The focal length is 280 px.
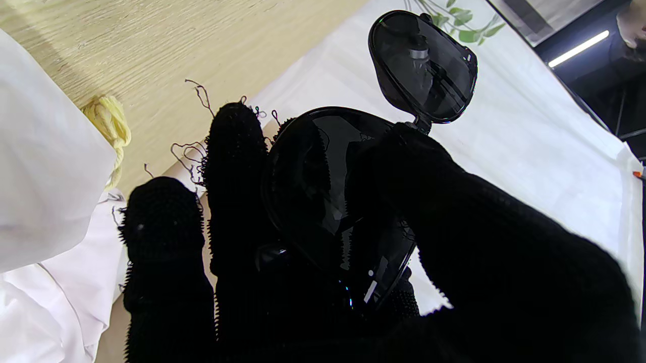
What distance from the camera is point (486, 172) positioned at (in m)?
0.706

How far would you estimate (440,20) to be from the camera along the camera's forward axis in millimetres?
896

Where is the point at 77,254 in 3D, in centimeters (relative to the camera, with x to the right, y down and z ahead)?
(-23.2, 7.1, 26.3)

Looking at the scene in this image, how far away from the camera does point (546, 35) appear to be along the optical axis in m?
2.552

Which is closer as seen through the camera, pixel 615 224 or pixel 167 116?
pixel 167 116

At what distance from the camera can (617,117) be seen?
115.78 inches

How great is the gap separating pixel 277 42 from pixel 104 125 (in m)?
0.296

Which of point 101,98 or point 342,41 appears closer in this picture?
point 101,98

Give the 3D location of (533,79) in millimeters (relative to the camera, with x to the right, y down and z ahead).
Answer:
(758, -357, 960)

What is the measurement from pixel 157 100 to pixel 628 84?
4706 mm

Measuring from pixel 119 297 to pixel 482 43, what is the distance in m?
1.178

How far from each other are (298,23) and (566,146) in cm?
94.4

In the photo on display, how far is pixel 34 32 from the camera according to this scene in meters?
0.148

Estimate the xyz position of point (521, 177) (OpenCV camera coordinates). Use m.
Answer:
(0.554, -0.011, 0.746)

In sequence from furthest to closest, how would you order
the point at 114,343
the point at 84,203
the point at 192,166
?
the point at 192,166 > the point at 114,343 > the point at 84,203

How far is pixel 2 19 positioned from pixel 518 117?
1.066m

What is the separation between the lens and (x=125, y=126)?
0.227 m

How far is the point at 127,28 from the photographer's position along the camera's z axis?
0.197m

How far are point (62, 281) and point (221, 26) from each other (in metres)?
0.302

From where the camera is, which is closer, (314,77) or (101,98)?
(101,98)

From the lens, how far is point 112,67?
21.0 cm

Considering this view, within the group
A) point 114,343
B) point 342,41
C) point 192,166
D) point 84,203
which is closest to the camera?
point 84,203

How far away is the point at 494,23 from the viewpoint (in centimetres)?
92.5
